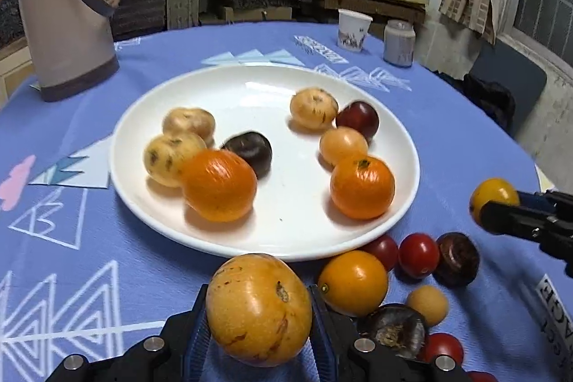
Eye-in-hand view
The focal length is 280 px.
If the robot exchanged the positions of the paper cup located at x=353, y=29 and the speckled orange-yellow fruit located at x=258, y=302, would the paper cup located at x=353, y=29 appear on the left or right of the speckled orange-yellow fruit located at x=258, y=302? left
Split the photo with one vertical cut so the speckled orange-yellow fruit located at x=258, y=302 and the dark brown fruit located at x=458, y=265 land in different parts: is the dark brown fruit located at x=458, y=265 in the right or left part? right
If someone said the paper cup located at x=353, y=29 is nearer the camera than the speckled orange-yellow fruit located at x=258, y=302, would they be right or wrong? wrong
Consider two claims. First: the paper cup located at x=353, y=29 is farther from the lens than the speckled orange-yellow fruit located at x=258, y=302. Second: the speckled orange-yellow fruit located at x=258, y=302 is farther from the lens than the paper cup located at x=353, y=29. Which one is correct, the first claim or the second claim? the first claim
